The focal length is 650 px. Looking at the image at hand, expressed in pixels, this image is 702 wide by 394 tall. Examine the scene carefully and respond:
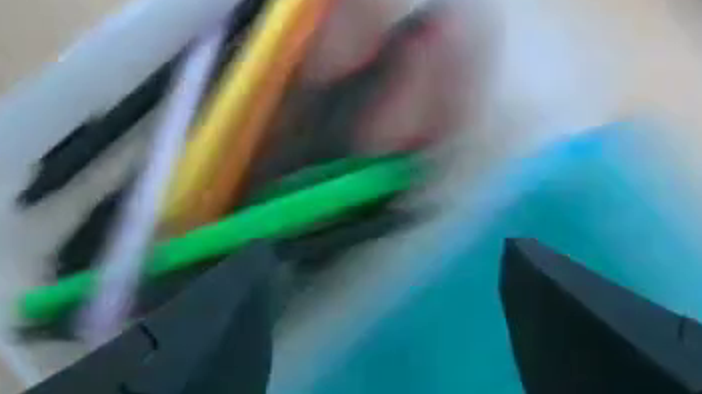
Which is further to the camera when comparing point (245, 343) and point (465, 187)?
point (465, 187)

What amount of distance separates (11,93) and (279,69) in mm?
99

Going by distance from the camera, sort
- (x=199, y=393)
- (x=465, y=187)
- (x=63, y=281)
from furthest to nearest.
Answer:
(x=465, y=187)
(x=63, y=281)
(x=199, y=393)

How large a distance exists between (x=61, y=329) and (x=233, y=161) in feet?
0.26

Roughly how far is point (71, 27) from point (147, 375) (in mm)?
215

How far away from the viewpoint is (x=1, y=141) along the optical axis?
0.749ft

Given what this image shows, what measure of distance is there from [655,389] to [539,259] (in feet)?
0.10

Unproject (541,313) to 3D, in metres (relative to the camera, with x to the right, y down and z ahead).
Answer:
(0.027, 0.016, 0.092)

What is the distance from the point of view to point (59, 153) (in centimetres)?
22.6

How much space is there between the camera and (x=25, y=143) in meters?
0.23

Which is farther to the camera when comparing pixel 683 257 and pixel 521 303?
pixel 683 257

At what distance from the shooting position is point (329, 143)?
232mm

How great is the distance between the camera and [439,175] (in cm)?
24.6

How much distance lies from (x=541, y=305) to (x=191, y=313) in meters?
0.05

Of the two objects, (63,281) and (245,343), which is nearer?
(245,343)

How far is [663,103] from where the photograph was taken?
27.3 cm

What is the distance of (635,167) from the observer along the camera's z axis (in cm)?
26.5

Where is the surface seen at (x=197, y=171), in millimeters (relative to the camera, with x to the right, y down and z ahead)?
(-53, -9, 223)

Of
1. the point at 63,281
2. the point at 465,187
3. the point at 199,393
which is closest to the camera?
the point at 199,393

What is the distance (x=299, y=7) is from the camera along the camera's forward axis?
0.24 m

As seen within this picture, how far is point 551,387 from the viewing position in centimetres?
9.0

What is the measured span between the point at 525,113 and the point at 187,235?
0.14 metres

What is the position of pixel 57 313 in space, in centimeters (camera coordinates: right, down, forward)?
(-9.5, 3.7, 20.9)
